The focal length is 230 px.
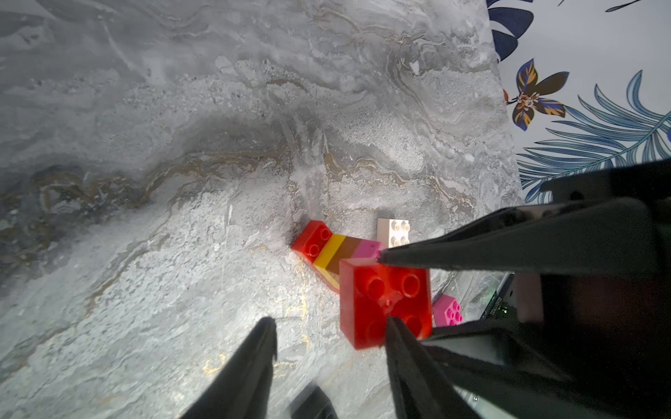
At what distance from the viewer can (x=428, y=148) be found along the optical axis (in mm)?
315

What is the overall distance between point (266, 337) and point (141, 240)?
0.12 m

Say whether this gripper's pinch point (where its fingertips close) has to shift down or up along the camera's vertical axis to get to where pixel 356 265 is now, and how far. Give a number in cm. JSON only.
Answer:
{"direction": "up", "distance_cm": 2.3}

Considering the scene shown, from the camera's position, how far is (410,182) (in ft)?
0.96

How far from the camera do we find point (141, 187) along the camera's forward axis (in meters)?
0.14

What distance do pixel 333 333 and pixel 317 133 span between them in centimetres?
17.8

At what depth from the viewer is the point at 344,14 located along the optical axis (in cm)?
23.8

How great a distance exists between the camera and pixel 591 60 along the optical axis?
17.01 inches

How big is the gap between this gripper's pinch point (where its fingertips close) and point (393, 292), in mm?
32

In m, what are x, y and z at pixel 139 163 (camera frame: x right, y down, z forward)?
(-0.118, -0.020, 0.145)

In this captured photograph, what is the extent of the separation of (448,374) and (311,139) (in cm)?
18.0

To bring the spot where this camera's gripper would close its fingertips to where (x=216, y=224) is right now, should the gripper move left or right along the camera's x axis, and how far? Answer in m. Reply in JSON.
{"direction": "left", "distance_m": 0.082}

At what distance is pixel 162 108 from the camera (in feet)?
0.50

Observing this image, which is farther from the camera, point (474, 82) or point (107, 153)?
point (474, 82)

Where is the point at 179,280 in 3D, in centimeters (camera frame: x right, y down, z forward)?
(-10.0, 5.1, 15.6)

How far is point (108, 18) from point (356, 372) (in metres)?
0.33

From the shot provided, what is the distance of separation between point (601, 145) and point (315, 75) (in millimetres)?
602

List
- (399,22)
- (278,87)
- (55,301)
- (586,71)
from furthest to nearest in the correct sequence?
(586,71)
(399,22)
(278,87)
(55,301)

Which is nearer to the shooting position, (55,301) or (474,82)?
(55,301)

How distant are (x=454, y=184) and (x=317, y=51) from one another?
0.857 feet

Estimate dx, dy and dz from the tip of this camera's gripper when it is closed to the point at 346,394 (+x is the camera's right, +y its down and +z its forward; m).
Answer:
(0.016, 0.132, 0.138)

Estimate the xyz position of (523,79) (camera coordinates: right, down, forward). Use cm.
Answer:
(42.3, -24.4, 51.1)

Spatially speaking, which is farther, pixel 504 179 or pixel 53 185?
pixel 504 179

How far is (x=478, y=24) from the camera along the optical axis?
40.7 cm

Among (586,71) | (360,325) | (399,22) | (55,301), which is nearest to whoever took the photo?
(360,325)

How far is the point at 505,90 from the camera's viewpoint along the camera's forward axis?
54.0 cm

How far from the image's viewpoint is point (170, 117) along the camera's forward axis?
0.507ft
